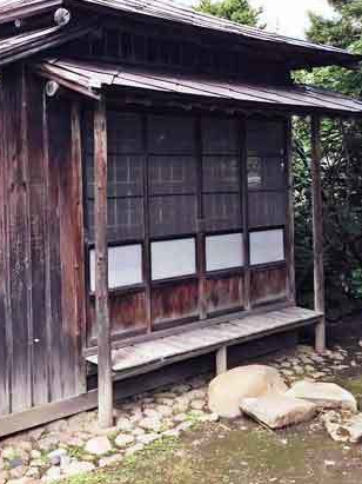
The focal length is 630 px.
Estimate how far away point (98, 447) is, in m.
5.28
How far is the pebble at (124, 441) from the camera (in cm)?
539.8
